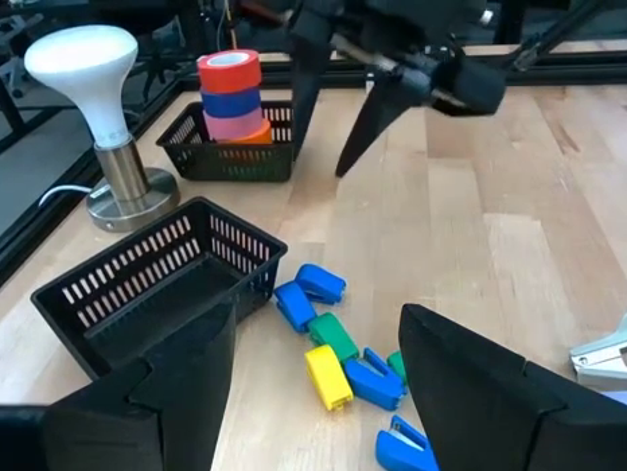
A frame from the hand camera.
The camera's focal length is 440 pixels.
**Question:** If the tape and the lamp traded places, would the lamp end up to the right or left of the tape?
**Answer:** Right

**Question:** If the image were flipped vertically, which would be further left, the tape or the lamp?
**Answer:** The lamp

